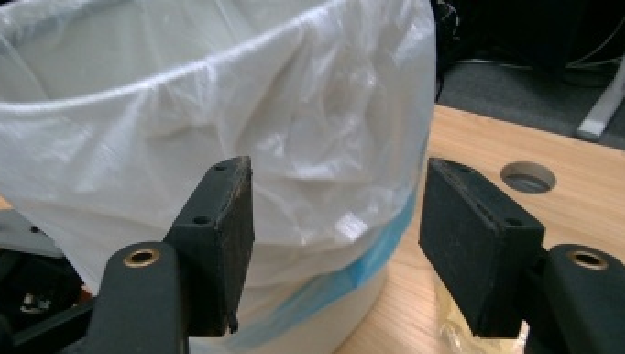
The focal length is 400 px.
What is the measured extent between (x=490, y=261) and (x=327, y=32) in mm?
93

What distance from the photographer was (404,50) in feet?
0.57

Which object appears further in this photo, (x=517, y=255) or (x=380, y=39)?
(x=380, y=39)

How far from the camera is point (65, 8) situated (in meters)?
0.23

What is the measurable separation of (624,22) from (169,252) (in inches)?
77.88

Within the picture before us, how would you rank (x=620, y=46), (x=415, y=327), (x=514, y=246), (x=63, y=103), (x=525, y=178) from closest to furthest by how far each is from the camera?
(x=514, y=246)
(x=63, y=103)
(x=415, y=327)
(x=525, y=178)
(x=620, y=46)

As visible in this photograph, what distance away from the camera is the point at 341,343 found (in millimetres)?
291

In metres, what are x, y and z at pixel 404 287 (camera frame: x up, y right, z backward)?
(-0.089, 0.074, -0.325)

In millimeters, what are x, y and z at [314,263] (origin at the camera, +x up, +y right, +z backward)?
(-40, 1, -187)

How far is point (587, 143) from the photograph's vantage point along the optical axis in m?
0.42

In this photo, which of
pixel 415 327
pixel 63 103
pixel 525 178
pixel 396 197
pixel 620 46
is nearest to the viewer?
pixel 63 103

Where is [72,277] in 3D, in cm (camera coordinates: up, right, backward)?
(-6.7, -16.0, -26.1)

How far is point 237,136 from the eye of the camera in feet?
0.42

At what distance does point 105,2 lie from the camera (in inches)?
9.65

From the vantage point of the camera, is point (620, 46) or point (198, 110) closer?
point (198, 110)

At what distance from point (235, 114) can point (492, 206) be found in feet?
0.26

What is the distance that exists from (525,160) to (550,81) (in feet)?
4.89

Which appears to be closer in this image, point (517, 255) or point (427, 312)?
point (517, 255)

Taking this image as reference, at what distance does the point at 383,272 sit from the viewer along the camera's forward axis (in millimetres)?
317

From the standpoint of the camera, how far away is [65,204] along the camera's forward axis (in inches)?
4.70

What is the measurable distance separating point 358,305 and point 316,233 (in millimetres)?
144

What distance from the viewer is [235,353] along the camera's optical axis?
0.696ft
